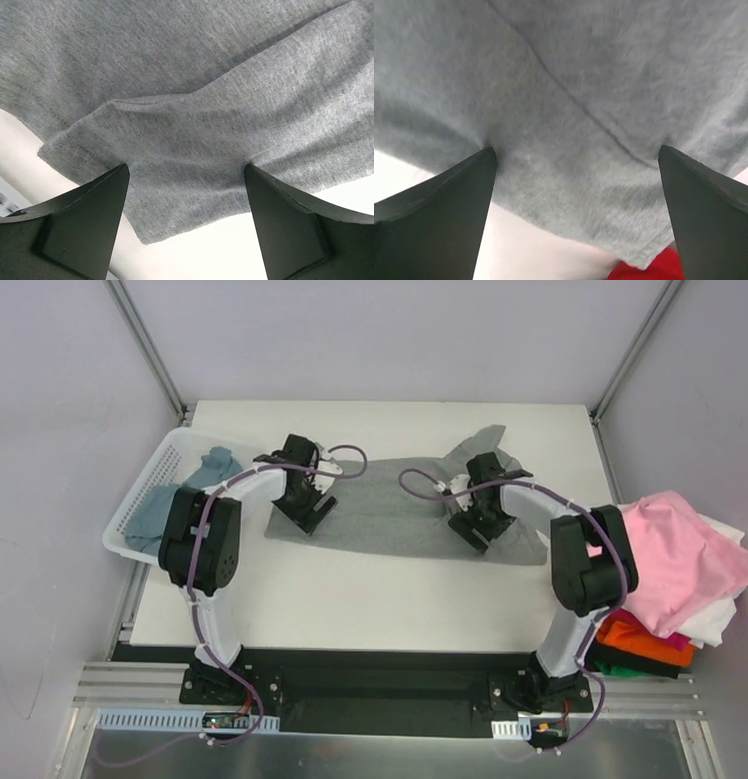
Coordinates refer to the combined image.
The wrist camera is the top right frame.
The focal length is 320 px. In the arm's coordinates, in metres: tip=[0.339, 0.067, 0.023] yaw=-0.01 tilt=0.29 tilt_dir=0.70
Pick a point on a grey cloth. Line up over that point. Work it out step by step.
Grey cloth: at (587, 40)
Where the gripper would land: (574, 149)
Offset right in the picture ~ 0.006 m
Offset up in the picture ~ 0.054 m
Picture right, in the arm's axes = (cos(yaw), sin(yaw)) = (cos(-0.01), sin(-0.01)) = (1.000, -0.010)
Picture up, in the arm's axes = (-sin(yaw), cos(yaw)) = (0.010, 1.000)
Move = offset right * picture right + offset up * picture up = 0.006 * (1.000, -0.010) + 0.054 * (0.010, 1.000) = (0.007, 0.054) m
Goal = tip + move = (0.339, 0.067) + (0.007, 0.054) = (0.346, 0.121) m
Distance to move = sqrt(0.007**2 + 0.054**2) = 0.054 m
Lined up before moving (within 0.02 m)? 0.054 >= 0.02, so no
